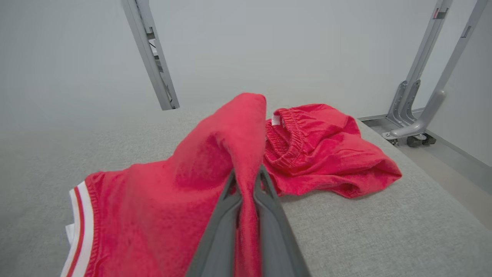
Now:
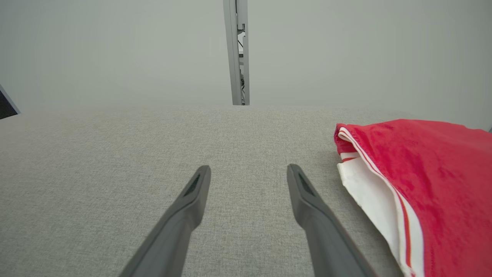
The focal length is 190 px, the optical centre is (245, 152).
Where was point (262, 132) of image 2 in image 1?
[168, 137]
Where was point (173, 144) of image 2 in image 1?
[73, 166]
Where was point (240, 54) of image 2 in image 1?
[155, 56]
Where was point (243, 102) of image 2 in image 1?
[172, 105]
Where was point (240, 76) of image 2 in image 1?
[161, 77]
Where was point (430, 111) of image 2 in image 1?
[342, 86]
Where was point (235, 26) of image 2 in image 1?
[142, 30]
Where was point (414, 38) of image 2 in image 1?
[314, 23]
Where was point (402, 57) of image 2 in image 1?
[307, 42]
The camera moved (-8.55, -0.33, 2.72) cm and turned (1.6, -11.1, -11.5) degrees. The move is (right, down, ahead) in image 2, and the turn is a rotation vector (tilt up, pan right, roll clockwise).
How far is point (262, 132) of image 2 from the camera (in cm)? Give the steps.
In image 1: (168, 137)
Lens distortion: small
Without the rotation = (168, 137) rotated by (-1.6, 11.1, 11.5) degrees = (212, 132)
Shift in x = 212 - 262 = -50 px
Pixels from centre = 212 - 245 = -33 px
Depth = (focal length · move right - pixels from centre · move ahead) / shift = (190 · (-8.55) - (-33) · 2.72) / (-50) = (-1624.5 - (-89.76)) / (-50) = -1534.74 / (-50) = 30.7 cm
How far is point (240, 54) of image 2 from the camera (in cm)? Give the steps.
In image 1: (155, 56)
Lens distortion: small
Without the rotation = (155, 56) rotated by (-1.6, 11.1, 11.5) degrees = (216, 57)
Shift in x = 216 - 240 = -24 px
Pixels from centre = 216 - 245 = -29 px
Depth = (focal length · move right - pixels from centre · move ahead) / shift = (190 · (-8.55) - (-29) · 2.72) / (-24) = (-1624.5 - (-78.88)) / (-24) = -1545.62 / (-24) = 64.4 cm
